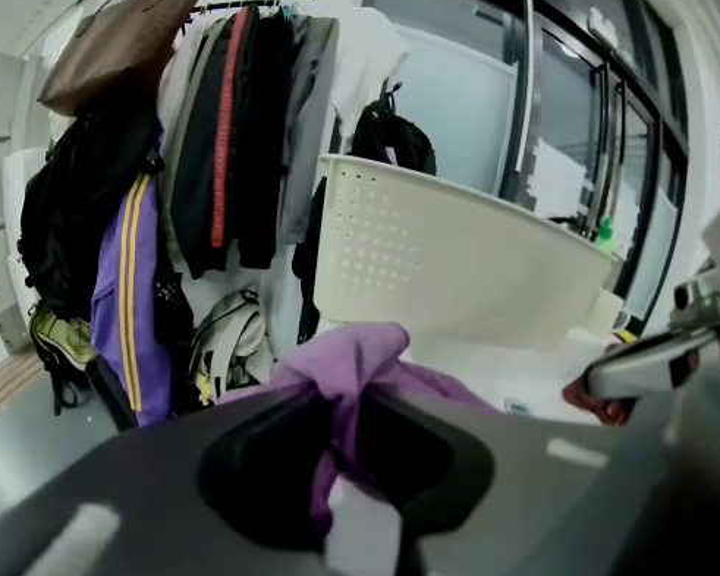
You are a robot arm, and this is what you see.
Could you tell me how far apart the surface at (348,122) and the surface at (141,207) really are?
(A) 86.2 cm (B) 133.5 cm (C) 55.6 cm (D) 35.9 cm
C
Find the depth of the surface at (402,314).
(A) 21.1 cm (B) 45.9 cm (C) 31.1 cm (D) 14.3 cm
A
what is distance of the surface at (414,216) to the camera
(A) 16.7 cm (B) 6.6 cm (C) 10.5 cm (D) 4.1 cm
A
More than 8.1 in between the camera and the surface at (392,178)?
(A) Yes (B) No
B
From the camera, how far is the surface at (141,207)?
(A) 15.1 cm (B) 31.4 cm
B
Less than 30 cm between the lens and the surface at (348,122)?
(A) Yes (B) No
B
